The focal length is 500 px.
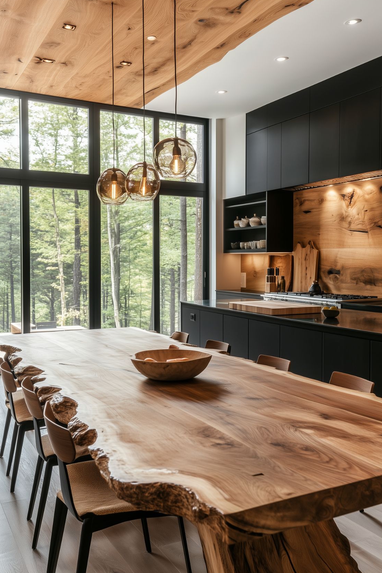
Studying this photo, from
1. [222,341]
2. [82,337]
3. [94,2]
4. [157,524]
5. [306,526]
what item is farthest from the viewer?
[222,341]

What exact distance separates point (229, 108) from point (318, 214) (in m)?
1.78

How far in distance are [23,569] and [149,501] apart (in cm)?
135

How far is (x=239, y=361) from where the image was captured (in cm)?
269

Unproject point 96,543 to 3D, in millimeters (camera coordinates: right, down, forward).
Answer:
(-445, 1210, 2322)

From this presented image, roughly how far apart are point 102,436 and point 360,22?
3833mm

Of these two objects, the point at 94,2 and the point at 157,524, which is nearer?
the point at 157,524

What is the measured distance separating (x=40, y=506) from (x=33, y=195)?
423 cm

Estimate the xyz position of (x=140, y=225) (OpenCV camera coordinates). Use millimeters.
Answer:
(-663, -799, 6459)

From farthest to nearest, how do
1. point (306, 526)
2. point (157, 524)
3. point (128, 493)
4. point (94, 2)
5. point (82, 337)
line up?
point (82, 337)
point (94, 2)
point (157, 524)
point (306, 526)
point (128, 493)

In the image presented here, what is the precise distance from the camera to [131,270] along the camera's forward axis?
21.0ft

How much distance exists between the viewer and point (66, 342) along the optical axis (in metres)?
3.40

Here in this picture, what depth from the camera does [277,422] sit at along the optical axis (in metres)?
1.58

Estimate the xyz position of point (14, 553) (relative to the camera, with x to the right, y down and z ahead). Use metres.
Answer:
(-0.80, 1.21, 2.23)

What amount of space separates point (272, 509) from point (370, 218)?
4.75 m

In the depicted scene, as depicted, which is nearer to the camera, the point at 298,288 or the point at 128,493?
the point at 128,493

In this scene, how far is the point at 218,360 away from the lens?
273 centimetres

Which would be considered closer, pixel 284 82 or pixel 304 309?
pixel 304 309

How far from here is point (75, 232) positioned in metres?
5.99

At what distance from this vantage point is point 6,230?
5.64 m

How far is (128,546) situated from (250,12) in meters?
3.20

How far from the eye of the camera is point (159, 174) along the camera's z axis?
294 cm

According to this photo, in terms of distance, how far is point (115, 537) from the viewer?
7.81 feet
